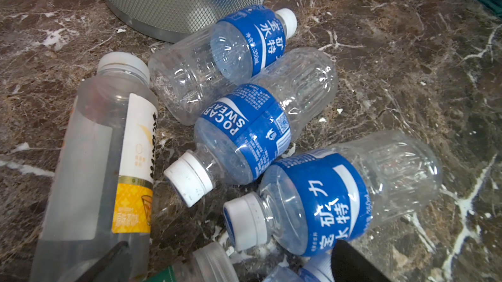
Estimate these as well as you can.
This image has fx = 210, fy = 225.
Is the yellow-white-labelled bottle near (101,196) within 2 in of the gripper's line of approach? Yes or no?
No
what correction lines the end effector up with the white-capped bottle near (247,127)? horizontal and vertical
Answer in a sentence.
The move is 0.5 in right and 1.0 in up.
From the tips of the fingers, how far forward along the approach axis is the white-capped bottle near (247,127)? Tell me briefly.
About 2.6 in, forward only.
